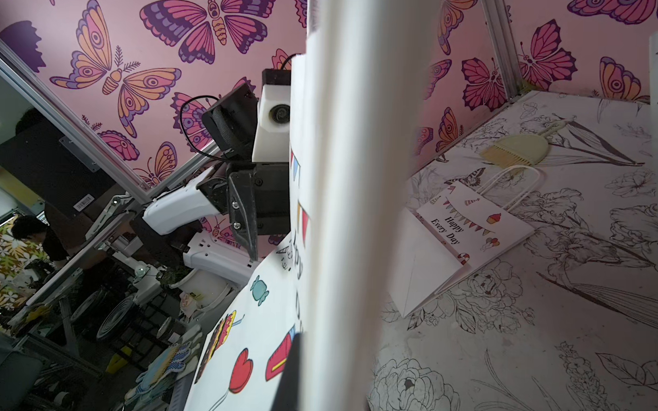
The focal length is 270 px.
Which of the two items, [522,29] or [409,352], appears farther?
[522,29]

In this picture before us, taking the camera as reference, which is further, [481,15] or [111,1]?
[481,15]

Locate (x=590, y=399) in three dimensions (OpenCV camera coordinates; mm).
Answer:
(295, 205, 342)

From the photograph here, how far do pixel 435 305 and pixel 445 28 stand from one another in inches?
25.48

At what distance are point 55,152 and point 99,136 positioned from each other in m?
0.17

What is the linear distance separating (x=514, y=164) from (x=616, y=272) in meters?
0.27

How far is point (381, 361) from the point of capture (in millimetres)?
493

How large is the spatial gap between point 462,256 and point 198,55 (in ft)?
2.33

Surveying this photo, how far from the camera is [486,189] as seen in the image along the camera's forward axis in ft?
2.04

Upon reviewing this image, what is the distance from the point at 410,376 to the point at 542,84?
2.518 ft

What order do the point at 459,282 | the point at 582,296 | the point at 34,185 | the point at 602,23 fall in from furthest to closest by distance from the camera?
the point at 34,185
the point at 602,23
the point at 459,282
the point at 582,296

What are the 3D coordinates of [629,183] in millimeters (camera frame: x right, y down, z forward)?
(480, -33, 476)

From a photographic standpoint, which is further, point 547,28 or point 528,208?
point 547,28

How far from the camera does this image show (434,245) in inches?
22.68

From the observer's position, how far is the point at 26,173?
0.63 metres

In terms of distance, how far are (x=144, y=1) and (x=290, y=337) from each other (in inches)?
29.39

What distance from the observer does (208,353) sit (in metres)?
0.21

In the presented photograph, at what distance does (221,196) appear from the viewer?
14.31 inches

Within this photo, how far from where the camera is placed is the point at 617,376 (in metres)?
0.34

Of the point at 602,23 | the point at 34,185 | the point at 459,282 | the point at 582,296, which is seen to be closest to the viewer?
the point at 582,296

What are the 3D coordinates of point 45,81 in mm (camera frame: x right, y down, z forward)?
(-648, -264, 559)

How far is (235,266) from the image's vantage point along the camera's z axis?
51.8cm

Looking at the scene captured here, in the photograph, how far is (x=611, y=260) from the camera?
0.42 meters
